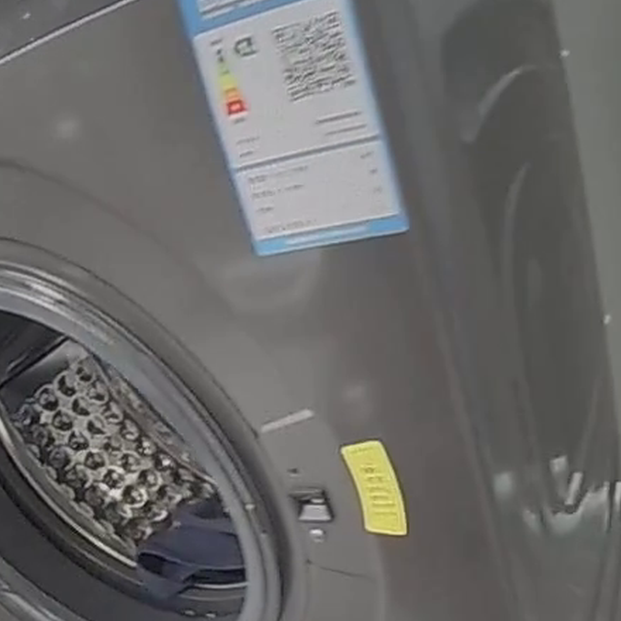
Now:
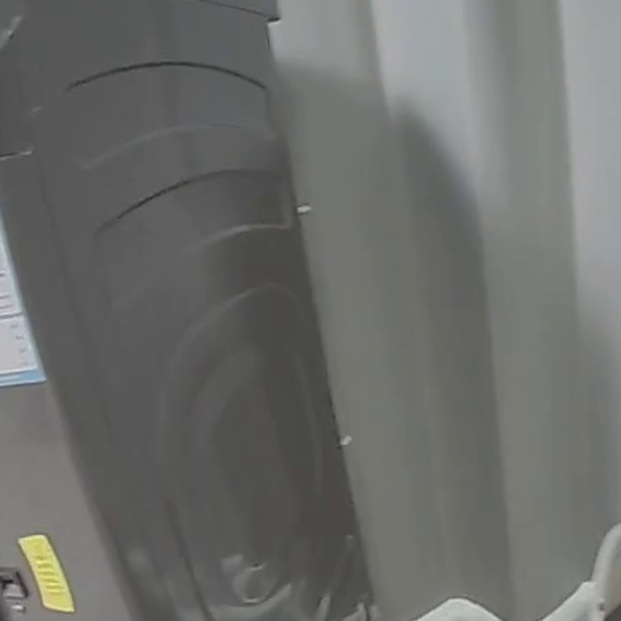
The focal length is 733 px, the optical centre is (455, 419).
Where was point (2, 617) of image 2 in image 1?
[285, 537]
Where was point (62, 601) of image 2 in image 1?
[393, 514]
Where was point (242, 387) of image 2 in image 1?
[548, 252]
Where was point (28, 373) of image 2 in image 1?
[384, 220]
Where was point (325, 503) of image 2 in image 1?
[598, 390]
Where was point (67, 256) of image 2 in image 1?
[422, 62]
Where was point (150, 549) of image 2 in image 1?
[505, 448]
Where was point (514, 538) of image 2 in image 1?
out of view
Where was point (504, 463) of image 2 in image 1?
out of view
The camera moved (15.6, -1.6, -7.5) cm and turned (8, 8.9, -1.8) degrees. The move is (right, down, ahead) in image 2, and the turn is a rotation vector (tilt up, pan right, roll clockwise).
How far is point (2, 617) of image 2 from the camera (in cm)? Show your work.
In image 1: (285, 537)
Lens distortion: too large to triangulate
Depth by eye ≈ 45.3 cm
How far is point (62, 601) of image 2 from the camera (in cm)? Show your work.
In image 1: (393, 514)
Lens distortion: too large to triangulate
Depth by eye ≈ 42.0 cm
